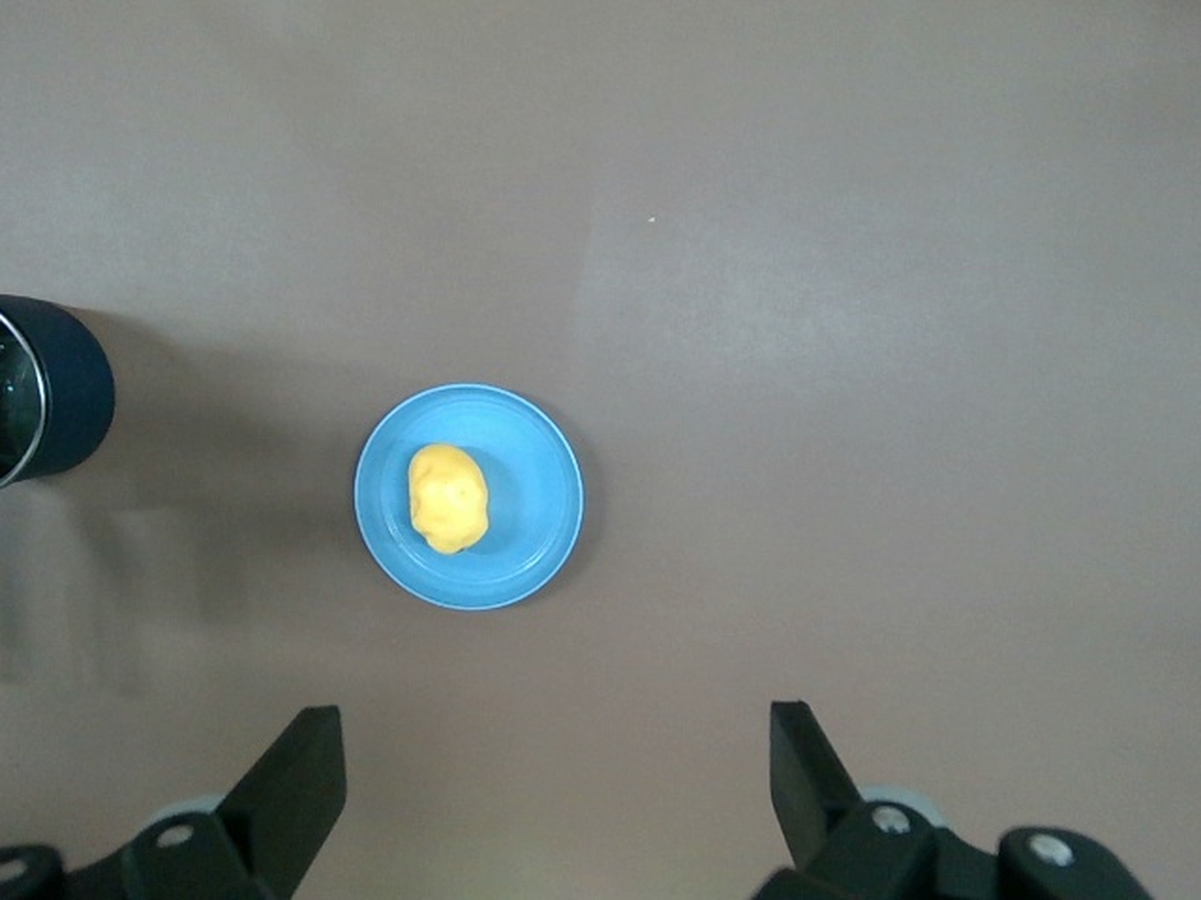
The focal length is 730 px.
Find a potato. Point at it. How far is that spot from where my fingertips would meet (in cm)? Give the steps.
Where the fingertips would meet: at (557, 717), depth ≈ 16.4 cm
Potato: at (447, 495), depth ≈ 58.7 cm
Forward = object depth − fingertip depth = 58.7 − 16.4 = 42.3 cm
Right of the fingertips ≈ -11.6 cm
Down from the fingertips ≈ -2.5 cm
Straight-line distance = √(forward² + right² + down²) = √(42.3² + (-11.6)² + (-2.5)²) = 43.9 cm
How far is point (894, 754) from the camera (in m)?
0.658
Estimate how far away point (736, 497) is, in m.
0.634
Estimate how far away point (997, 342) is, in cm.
61.1
